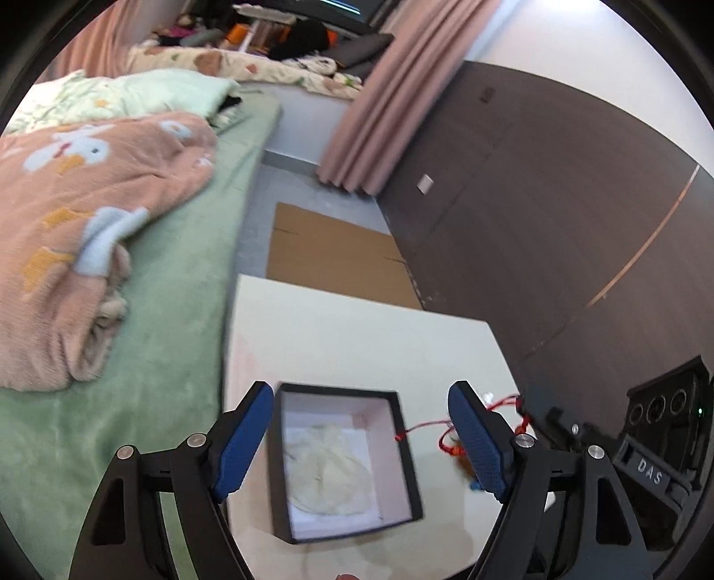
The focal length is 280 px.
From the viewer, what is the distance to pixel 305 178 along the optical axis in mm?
1531

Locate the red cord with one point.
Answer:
(399, 437)

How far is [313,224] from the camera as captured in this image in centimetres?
125.5

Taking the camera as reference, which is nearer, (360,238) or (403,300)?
(403,300)

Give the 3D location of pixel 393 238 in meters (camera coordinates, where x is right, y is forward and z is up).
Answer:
(0.194, 1.507, 0.405)

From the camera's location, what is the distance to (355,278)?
3.730ft

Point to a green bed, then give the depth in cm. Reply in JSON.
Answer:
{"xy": [148, 340], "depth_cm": 20.2}

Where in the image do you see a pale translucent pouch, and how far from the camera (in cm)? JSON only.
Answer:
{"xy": [328, 468], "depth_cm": 20.8}

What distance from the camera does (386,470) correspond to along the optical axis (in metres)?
0.208

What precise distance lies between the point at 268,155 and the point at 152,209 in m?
1.440

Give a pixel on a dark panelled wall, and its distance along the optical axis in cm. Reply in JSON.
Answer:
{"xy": [558, 213], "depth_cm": 65.9}

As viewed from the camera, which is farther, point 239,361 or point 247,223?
point 247,223

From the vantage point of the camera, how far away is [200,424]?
18.8 centimetres

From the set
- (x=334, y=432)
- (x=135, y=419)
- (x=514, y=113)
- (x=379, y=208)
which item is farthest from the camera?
(x=379, y=208)

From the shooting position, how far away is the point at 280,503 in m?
0.139

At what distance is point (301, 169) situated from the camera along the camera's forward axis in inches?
60.21

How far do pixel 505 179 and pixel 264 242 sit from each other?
0.972 m

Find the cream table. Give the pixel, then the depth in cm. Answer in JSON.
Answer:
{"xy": [357, 340], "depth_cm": 32.5}

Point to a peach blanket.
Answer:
(85, 213)

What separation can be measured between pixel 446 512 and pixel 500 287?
79.4 cm

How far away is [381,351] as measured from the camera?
33.0 cm

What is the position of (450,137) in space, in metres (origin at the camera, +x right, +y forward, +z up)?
(0.463, 1.152, 0.883)

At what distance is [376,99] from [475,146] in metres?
0.590
